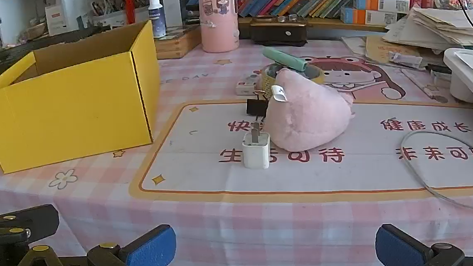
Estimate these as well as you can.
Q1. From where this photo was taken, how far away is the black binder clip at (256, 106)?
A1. 40.0 cm.

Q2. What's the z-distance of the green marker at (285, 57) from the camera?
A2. 43.2 cm.

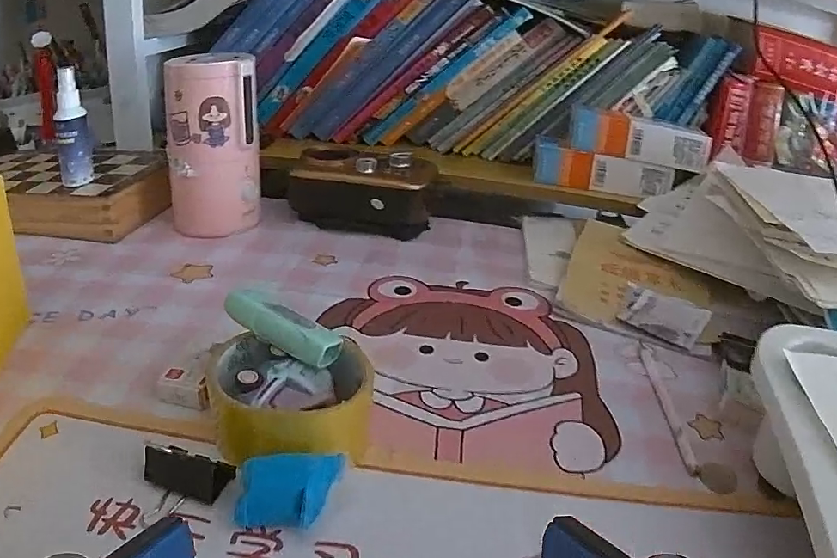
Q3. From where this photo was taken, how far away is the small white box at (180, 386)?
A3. 35.8 cm.

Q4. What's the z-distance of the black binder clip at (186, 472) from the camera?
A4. 30.4 cm.

